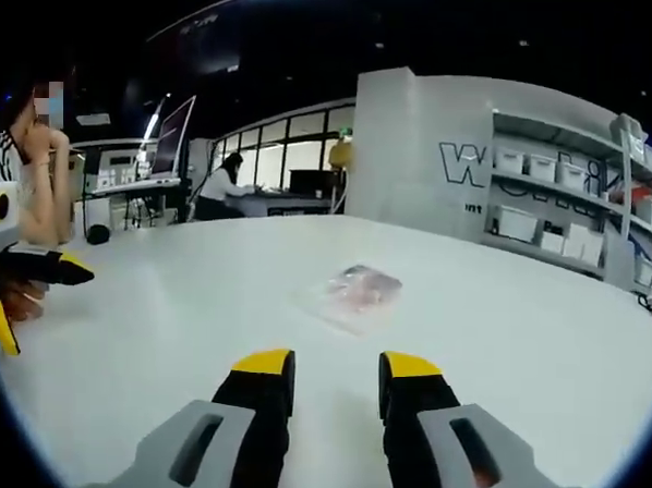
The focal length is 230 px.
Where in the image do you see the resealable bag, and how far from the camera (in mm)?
(352, 292), 275 mm

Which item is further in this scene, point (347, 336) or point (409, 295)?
point (409, 295)

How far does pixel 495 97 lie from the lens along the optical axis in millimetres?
1711

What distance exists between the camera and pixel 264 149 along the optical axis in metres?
4.770

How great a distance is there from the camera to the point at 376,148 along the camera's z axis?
2584 mm

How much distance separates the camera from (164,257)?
33.3 centimetres

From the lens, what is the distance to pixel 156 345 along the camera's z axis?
136 mm

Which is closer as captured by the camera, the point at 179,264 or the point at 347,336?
the point at 347,336

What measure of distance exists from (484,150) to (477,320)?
260.3 centimetres

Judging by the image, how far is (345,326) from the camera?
0.209 meters

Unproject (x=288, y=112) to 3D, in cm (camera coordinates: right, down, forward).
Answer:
(-78.0, -269.4, 416.2)

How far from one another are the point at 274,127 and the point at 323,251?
4.941 m

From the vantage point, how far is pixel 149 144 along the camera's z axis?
4.137m

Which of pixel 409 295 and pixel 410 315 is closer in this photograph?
pixel 410 315

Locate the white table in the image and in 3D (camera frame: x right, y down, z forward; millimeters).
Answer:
(514, 336), at (210, 102, 180)

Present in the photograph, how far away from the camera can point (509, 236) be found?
1646mm

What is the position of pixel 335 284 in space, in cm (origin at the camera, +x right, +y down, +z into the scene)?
(1.2, 5.4, 30.4)

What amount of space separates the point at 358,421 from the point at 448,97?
3.062 metres

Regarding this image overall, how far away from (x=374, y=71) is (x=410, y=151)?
4.203 feet
